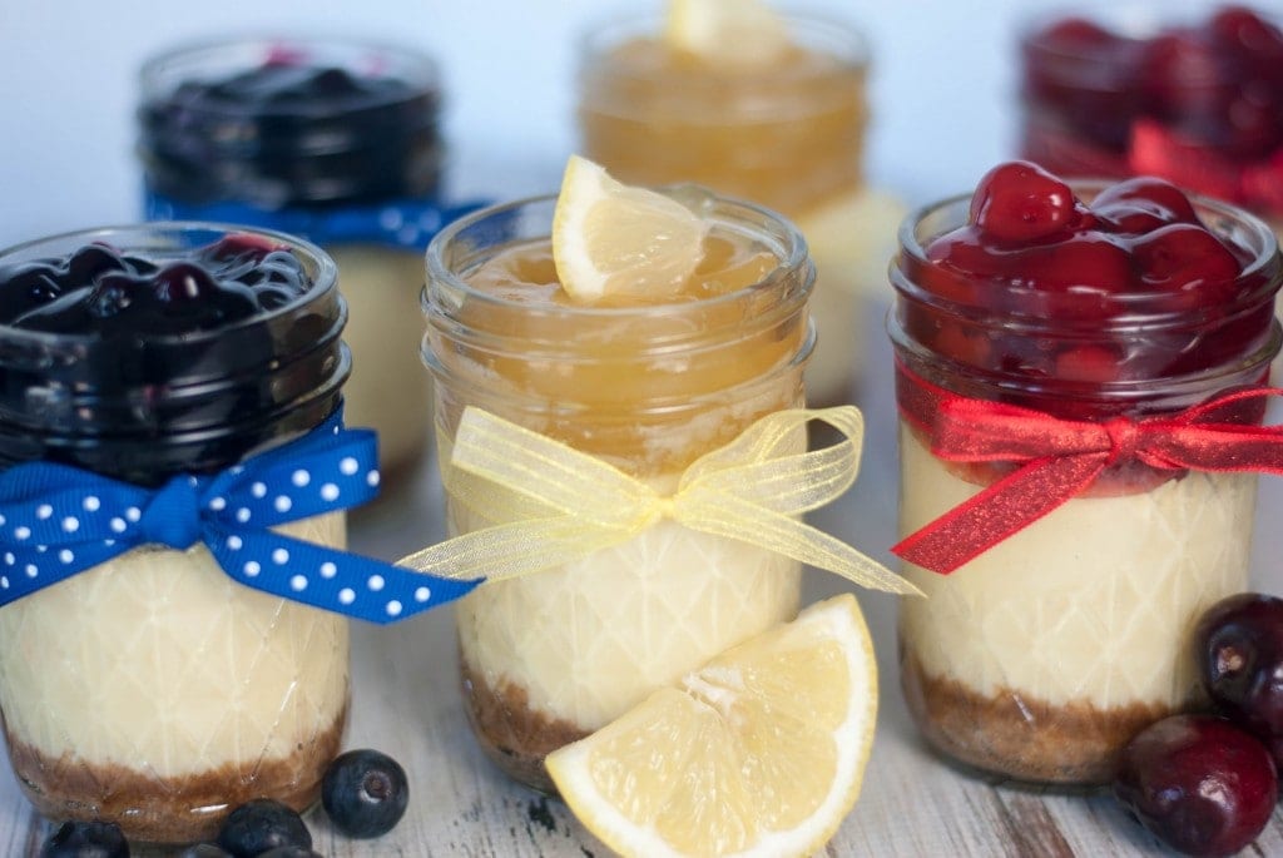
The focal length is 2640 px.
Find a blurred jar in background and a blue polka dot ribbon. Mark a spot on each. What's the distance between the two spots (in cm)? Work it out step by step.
Blurred jar in background: pixel (316, 184), depth ≈ 58.6 cm
Blue polka dot ribbon: pixel (322, 219), depth ≈ 58.0 cm
Offset across the image ≈ 0.8 cm
Depth offset = 58.6 − 58.0 = 0.6 cm
Straight-line distance = √(offset across the image² + depth offset²) = √(0.8² + 0.6²) = 1.0 cm
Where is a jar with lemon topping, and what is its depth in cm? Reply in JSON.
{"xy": [624, 415], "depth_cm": 46.8}
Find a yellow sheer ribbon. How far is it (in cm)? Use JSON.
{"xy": [623, 505], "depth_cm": 46.6}
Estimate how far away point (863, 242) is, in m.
0.621
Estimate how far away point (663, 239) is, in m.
0.483
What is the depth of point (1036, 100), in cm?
66.2
